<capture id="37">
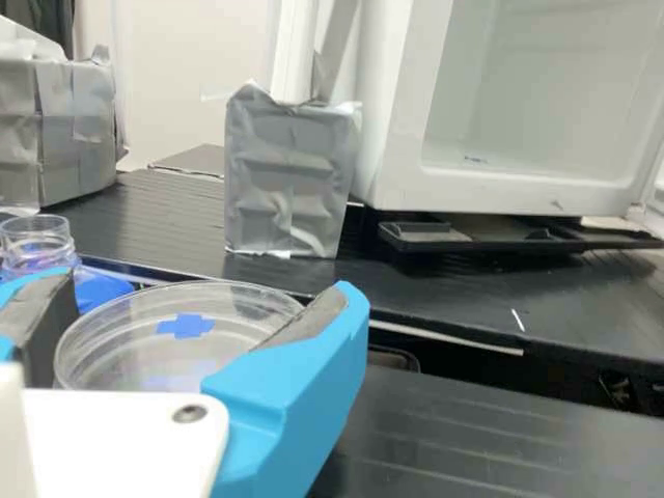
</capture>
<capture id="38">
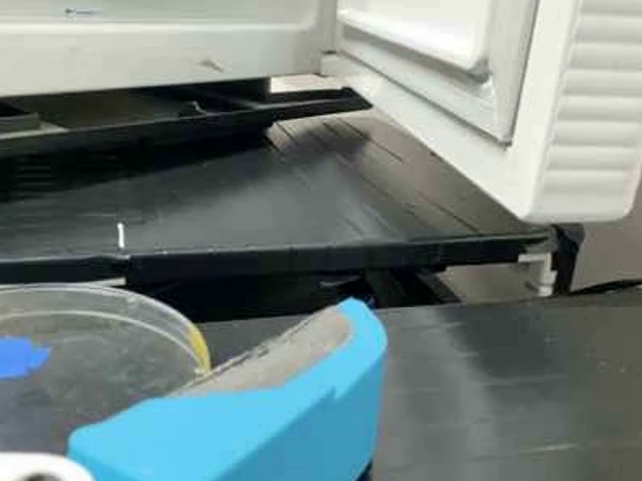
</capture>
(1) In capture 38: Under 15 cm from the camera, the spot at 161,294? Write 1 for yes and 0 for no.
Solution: 0
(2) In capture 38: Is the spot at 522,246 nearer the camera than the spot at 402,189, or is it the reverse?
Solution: The spot at 522,246
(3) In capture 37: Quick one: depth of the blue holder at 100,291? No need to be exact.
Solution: Approx. 27 cm
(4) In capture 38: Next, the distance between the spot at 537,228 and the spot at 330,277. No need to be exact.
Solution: Approx. 10 cm
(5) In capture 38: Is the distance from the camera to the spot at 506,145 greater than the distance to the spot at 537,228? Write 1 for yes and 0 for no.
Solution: 0
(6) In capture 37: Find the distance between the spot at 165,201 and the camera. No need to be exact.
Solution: Approx. 45 cm
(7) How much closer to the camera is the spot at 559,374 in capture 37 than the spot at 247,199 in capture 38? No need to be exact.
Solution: 6 cm
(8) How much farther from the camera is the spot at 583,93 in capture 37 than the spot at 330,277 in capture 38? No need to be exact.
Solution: 21 cm
